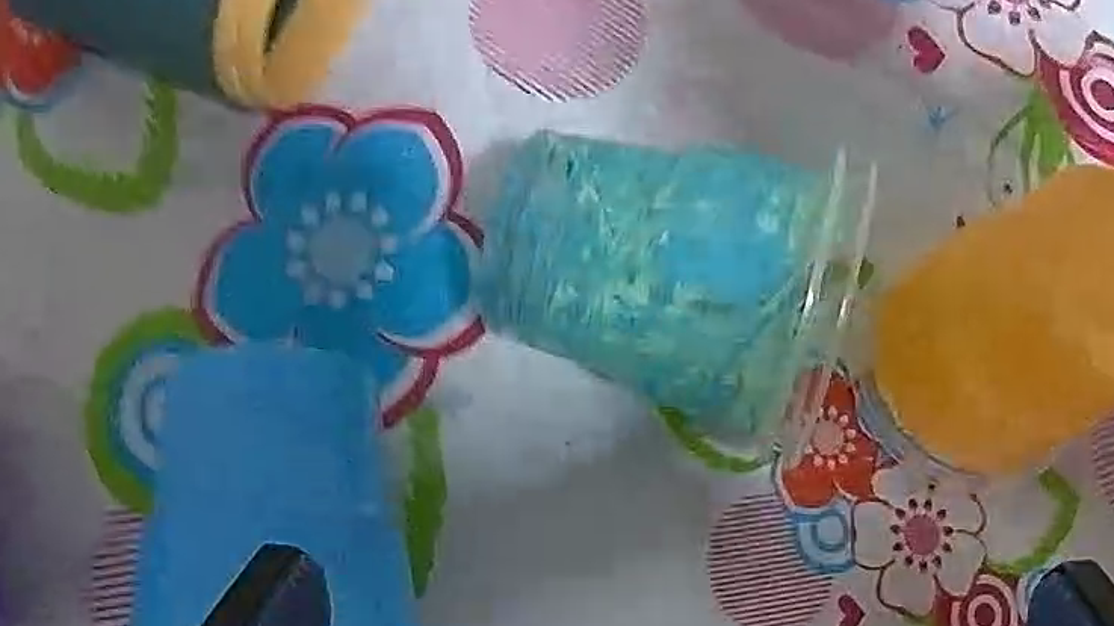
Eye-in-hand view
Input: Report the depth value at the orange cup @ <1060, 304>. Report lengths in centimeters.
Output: ~18.6 centimeters
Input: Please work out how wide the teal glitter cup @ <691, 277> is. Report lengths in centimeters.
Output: ~5.7 centimeters
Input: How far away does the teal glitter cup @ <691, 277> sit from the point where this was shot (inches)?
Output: ~7.6 inches
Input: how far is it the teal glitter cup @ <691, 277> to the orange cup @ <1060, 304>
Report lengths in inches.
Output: ~3.1 inches
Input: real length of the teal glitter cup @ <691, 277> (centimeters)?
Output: ~8.2 centimeters
